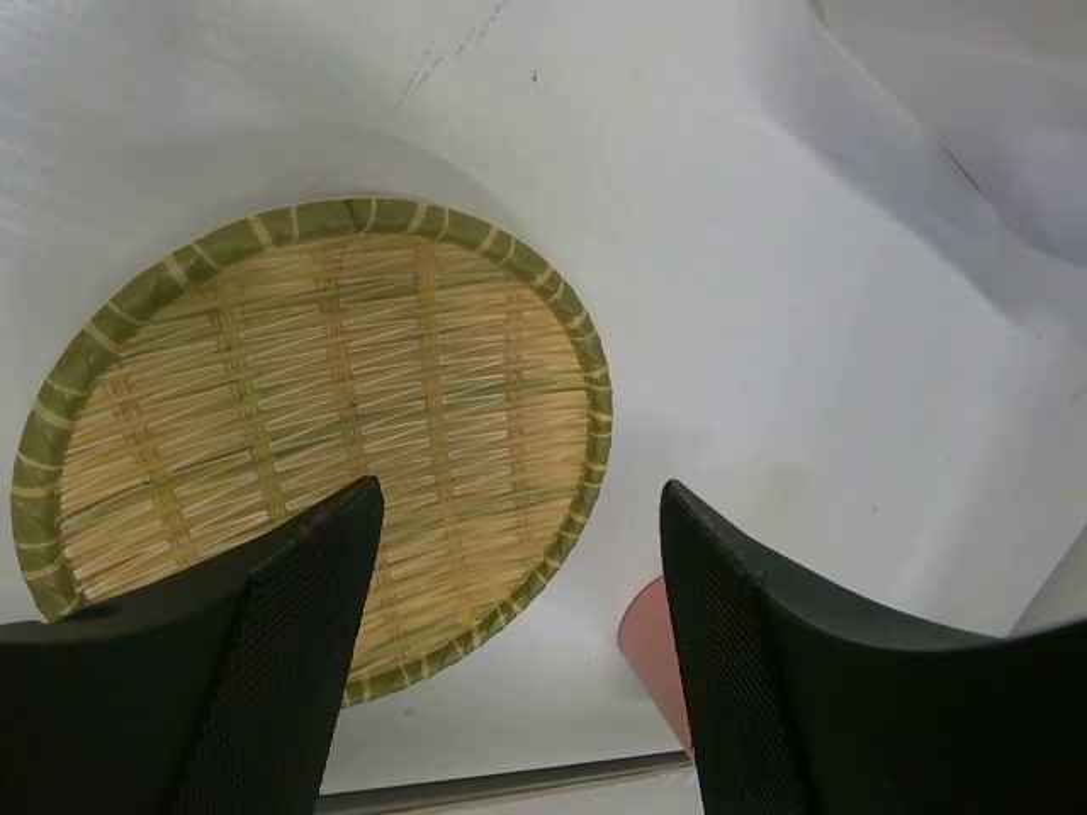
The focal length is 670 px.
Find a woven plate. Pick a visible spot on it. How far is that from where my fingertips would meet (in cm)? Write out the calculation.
Where the fingertips would meet: at (516, 488), depth: about 14.9 cm
Woven plate: at (326, 343), depth: about 18.7 cm
Ahead = object depth - fingertip depth = 18.7 - 14.9 = 3.8 cm
Right of the fingertips: about -5.5 cm
Down from the fingertips: about -3.6 cm
Straight-line distance = sqrt(ahead^2 + right^2 + down^2) = sqrt(3.8^2 + (-5.5)^2 + (-3.6)^2) = 7.6 cm
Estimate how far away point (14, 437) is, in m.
0.17
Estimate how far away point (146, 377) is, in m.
0.16
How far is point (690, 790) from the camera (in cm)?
45.6
